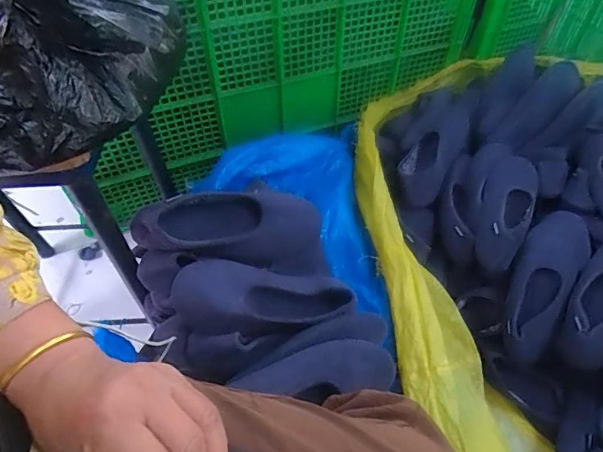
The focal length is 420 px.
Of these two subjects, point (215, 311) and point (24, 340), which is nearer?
point (24, 340)

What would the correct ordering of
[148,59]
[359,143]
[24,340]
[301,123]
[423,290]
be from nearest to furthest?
[24,340], [148,59], [423,290], [359,143], [301,123]

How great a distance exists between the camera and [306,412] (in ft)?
1.12

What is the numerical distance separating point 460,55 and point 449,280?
2.088 ft

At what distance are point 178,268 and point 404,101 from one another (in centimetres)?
78.1

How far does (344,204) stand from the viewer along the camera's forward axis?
33.14 inches

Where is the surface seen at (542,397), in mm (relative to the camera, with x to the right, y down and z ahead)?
(429, 304, 728)

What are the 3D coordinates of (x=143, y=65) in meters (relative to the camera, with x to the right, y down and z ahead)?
(-0.191, -0.196, 0.524)

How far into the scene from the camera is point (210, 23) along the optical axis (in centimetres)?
78.6

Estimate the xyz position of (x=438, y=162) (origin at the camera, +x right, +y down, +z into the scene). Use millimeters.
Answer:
(293, -136, 885)

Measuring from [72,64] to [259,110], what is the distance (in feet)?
1.78

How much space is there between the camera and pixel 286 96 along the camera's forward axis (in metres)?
0.95

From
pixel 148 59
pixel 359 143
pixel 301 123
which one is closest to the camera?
pixel 148 59

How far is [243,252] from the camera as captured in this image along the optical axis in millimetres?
601

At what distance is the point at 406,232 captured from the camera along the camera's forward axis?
801 millimetres

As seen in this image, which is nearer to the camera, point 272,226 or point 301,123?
point 272,226

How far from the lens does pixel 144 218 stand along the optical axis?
0.56 meters

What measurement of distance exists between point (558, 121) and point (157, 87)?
84.3cm

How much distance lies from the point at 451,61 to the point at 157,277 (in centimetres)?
93.5

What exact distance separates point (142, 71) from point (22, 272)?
1.000 ft

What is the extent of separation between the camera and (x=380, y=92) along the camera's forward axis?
1.06 m

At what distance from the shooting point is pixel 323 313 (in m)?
0.56

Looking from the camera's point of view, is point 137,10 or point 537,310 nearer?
point 137,10
